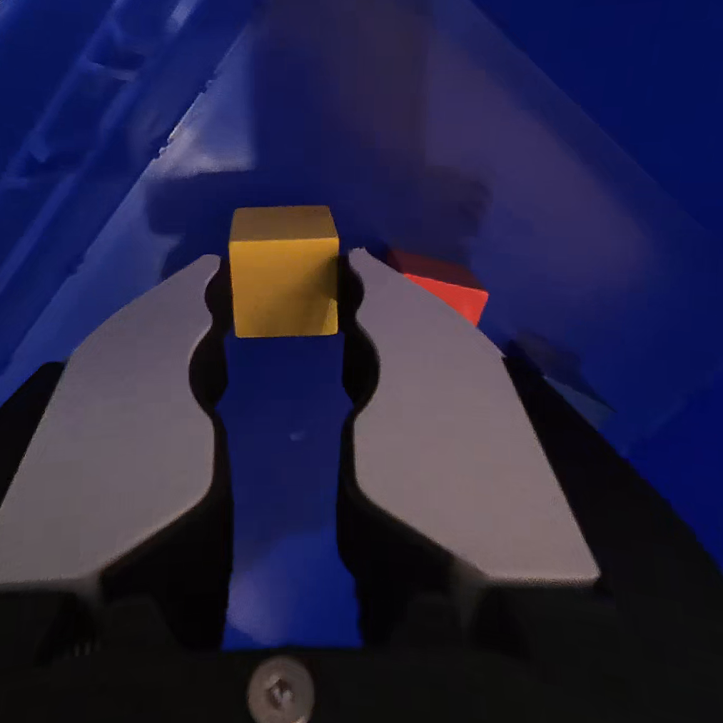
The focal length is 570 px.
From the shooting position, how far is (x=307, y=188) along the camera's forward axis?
16.5cm

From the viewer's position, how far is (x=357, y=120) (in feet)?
0.52

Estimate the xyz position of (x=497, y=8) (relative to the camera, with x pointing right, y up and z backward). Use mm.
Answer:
(34, 91, -142)

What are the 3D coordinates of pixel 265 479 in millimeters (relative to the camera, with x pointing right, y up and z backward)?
(-37, -40, -209)

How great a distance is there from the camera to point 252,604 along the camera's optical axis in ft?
0.77

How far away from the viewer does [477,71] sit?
6.15 inches

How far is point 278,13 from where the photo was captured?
143 millimetres

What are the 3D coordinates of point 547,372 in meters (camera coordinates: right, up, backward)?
(0.055, -0.001, -0.190)

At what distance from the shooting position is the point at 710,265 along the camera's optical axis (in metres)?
0.19

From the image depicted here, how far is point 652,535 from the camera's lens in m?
0.08

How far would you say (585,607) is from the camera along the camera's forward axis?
6.8 centimetres

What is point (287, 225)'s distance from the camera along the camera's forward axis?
0.13 metres
